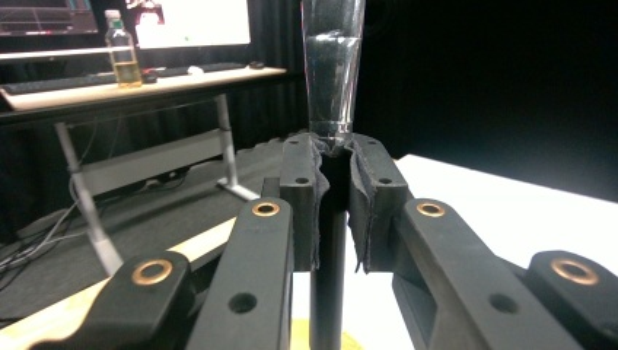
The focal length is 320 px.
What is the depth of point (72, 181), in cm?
141.9
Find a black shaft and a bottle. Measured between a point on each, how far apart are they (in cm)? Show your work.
Black shaft: pixel (327, 276), depth: about 10.5 cm
Bottle: pixel (118, 40), depth: about 106.0 cm
Difference in the image plane: about 81.3 cm
Depth difference = 106.0 - 10.5 = 95.5 cm
Total distance = sqrt(difference in the image plane^2 + depth difference^2) = sqrt(81.3^2 + 95.5^2) = 125.4 cm
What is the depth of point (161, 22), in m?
1.466
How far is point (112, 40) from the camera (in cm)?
105.4
